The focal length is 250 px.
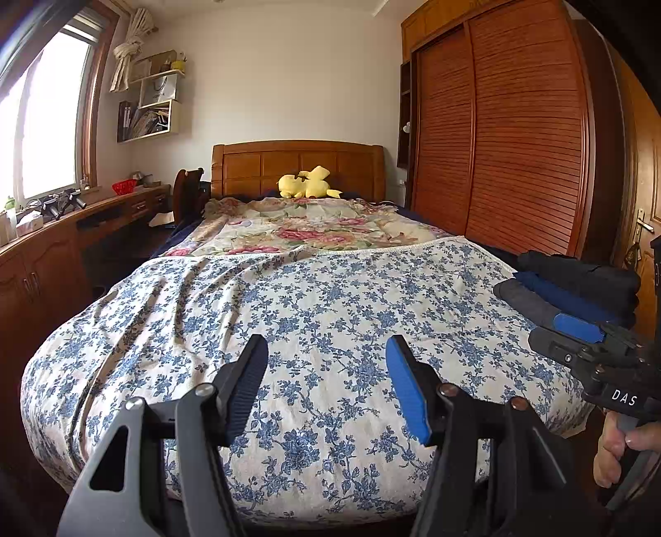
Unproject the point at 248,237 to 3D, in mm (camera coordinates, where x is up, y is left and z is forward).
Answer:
(171, 367, 1119)

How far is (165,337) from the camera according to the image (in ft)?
1.47

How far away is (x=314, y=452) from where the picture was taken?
0.26 metres

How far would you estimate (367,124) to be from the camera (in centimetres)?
192.7

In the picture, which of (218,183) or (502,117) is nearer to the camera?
(502,117)

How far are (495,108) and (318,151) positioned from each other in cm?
141.3

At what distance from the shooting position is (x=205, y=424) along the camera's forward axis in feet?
0.21

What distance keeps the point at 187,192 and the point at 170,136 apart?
93.7 centimetres

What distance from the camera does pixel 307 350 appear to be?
1.512 feet

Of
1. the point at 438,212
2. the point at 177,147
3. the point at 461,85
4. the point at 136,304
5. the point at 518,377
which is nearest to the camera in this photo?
the point at 518,377

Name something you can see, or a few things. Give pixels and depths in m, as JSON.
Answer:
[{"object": "bed", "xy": [124, 339], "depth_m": 0.403}, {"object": "wooden headboard", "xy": [298, 161], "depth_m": 1.891}, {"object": "blue-flowered sheet", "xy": [331, 314], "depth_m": 0.581}, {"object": "yellow plush toy", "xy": [308, 184], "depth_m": 1.803}, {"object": "pink-flowered quilt", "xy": [306, 227], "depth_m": 1.329}, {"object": "slatted wardrobe", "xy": [496, 136], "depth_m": 0.875}]

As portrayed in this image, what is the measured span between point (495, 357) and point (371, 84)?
2296 millimetres

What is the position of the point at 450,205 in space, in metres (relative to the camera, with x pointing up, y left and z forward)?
(0.411, -0.729, 1.359)

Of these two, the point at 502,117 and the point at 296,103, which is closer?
the point at 502,117

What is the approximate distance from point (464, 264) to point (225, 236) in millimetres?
1030

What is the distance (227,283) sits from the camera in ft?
2.26

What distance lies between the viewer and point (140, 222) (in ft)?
4.56

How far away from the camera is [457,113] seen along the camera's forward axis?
1.12 m
